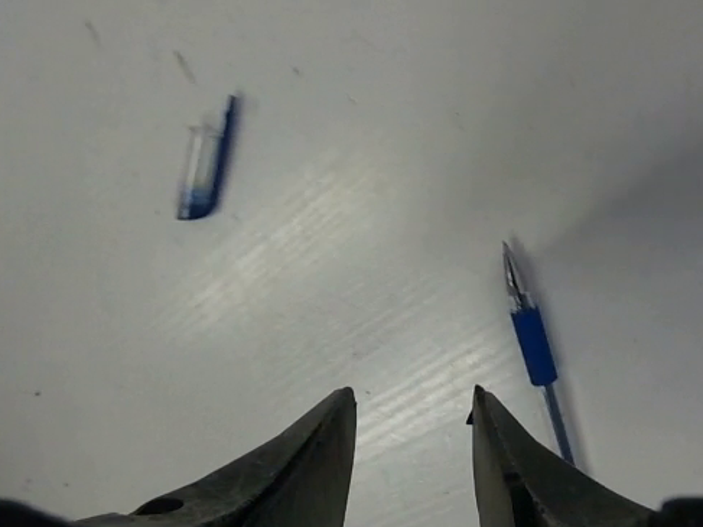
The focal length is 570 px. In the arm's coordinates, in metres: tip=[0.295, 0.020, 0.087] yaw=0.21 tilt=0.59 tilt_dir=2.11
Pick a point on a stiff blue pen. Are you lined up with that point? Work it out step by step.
Stiff blue pen: at (524, 312)
Going straight down, the gripper lands at: (460, 323)
Error right in the image: about 0.025 m
Error up in the image: about 0.007 m
Image right, in the arm's axes = (cos(yaw), sin(yaw)) = (cos(0.21), sin(0.21)) = (0.978, 0.208)
Image up, in the arm's axes = (-sin(yaw), cos(yaw)) = (-0.208, 0.978)
Move = error right * image right + error up * image up = 0.025 * (0.978, 0.208) + 0.007 * (-0.208, 0.978) = (0.023, 0.012) m
New position = tip + move = (0.295, 0.020) + (0.023, 0.012) = (0.318, 0.032) m
Length of the move = sqrt(0.023^2 + 0.012^2) = 0.026 m
Lined up (within 0.02 m)? 0.026 >= 0.02, so no
